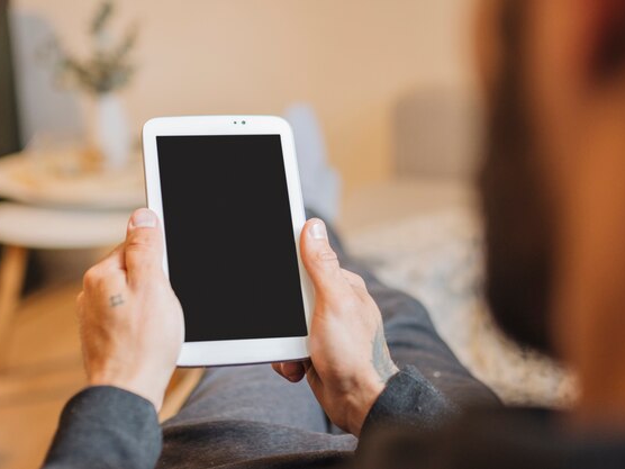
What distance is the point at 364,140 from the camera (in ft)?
9.57

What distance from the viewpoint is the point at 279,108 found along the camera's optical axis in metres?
2.83

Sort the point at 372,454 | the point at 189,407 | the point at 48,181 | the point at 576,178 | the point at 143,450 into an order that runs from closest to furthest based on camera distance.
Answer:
1. the point at 576,178
2. the point at 372,454
3. the point at 143,450
4. the point at 189,407
5. the point at 48,181

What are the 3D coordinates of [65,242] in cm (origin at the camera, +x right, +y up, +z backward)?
(-53, -2, -174)

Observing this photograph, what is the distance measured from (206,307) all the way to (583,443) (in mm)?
387

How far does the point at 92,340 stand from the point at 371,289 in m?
0.46

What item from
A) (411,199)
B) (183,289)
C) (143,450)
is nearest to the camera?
(143,450)

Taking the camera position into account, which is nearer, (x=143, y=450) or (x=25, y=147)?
(x=143, y=450)

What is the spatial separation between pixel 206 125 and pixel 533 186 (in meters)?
0.47

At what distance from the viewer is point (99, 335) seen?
1.82 feet

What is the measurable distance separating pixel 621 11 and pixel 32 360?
80.2 inches

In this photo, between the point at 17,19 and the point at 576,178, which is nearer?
the point at 576,178

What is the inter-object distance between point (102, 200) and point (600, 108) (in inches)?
62.6

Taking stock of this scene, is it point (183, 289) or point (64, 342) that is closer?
point (183, 289)

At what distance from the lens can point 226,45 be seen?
2730 mm

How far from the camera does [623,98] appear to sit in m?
0.30

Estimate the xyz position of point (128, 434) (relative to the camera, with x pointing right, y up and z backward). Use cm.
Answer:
(-11, -12, -50)

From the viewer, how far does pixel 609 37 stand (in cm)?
29

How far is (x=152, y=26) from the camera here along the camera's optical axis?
2636 millimetres

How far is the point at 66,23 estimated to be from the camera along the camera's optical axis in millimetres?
2564

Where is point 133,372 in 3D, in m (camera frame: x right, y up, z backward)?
(-0.12, -0.09, -0.53)

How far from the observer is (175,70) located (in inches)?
106

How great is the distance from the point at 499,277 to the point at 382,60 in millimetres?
2595
